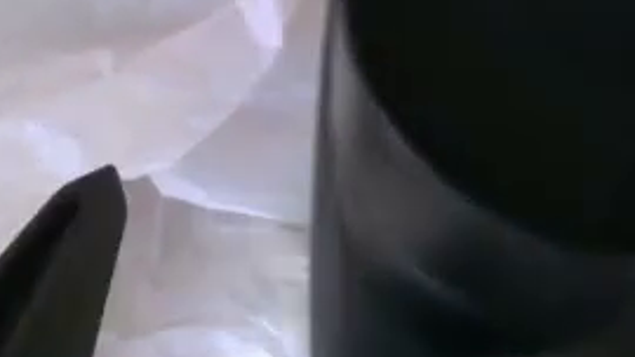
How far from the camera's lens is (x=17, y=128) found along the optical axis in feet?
0.486

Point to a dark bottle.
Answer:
(593, 43)

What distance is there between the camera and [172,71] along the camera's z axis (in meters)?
0.164

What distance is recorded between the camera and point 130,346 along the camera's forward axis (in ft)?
0.530

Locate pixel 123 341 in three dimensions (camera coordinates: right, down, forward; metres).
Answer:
(-0.041, 0.035, 0.163)

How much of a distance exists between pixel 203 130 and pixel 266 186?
1.8cm

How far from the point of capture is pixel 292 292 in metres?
0.162

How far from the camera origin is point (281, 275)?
0.535ft

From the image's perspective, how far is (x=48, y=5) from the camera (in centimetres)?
14.2

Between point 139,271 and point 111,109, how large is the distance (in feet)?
0.113

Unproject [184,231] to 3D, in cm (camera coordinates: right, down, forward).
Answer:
(-2.8, 1.1, 16.6)

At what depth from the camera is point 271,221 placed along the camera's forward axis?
0.548 ft

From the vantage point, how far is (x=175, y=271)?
0.539 ft
